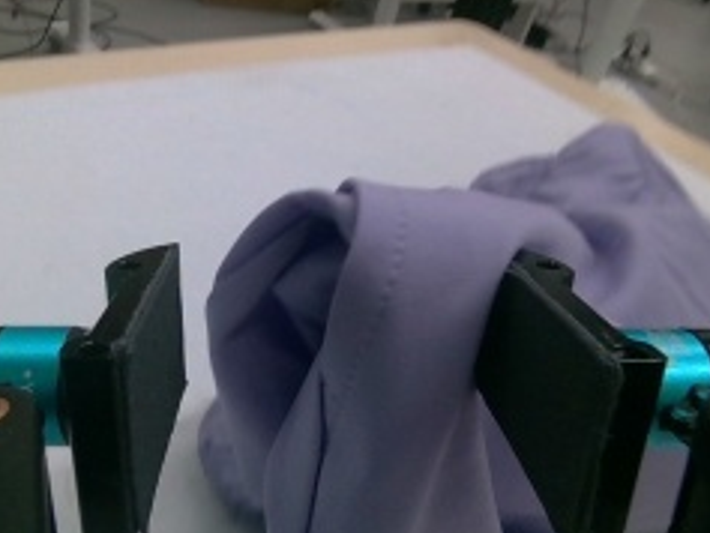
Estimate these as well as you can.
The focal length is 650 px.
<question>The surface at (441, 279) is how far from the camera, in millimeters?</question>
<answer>98</answer>
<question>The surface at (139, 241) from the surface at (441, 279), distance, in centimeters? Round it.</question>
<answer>19</answer>
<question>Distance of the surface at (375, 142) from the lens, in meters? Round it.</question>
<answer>0.38</answer>
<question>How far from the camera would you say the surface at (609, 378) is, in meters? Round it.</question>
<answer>0.08</answer>
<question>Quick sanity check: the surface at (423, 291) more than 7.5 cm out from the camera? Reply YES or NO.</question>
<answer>YES</answer>
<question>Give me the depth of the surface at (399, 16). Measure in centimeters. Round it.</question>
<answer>244</answer>
